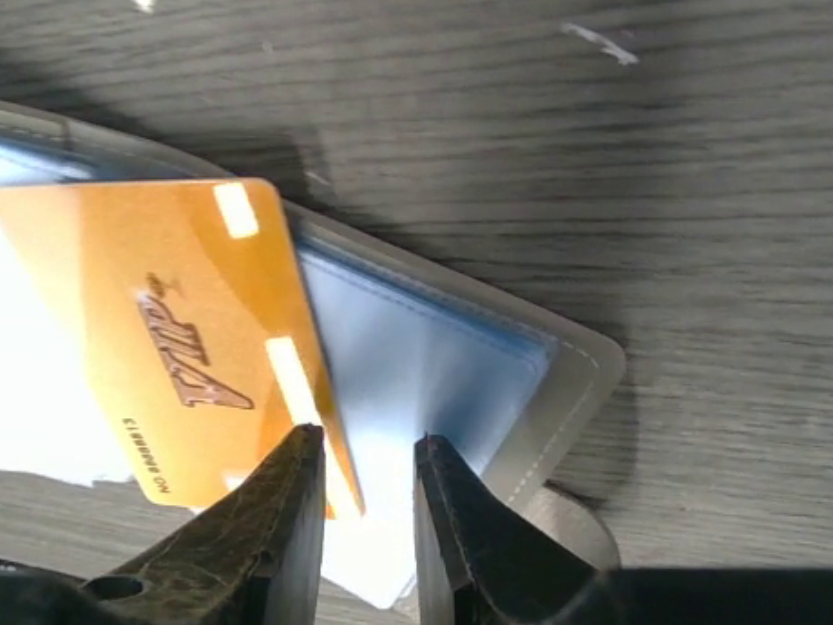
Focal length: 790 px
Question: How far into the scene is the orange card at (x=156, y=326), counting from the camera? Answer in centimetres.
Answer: roughly 14.5 cm

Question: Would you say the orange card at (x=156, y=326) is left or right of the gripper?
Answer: left

